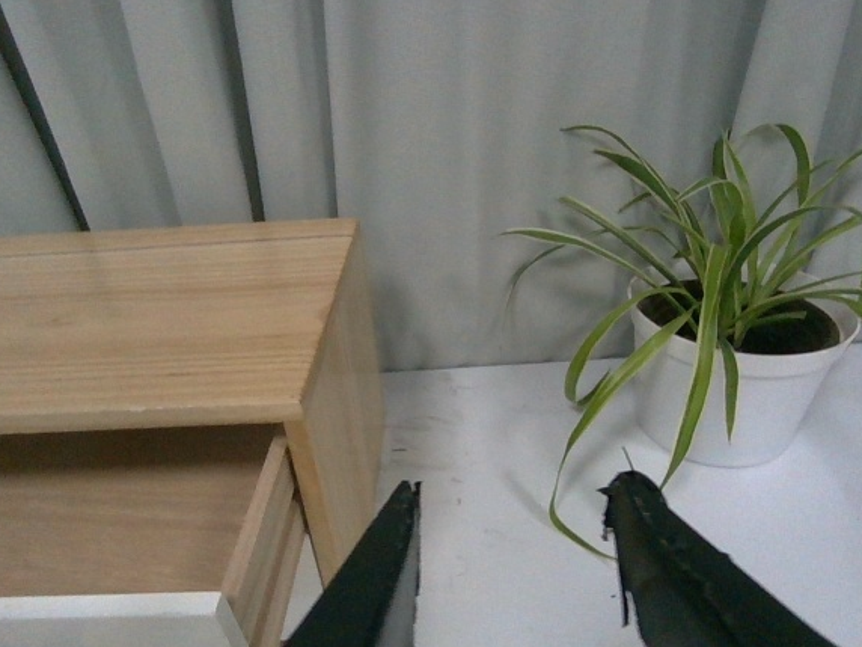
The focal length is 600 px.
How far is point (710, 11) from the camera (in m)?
0.477
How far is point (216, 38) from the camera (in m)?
0.459
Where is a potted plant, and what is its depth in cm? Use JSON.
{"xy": [731, 320], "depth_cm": 49.4}
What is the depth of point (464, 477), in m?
0.529
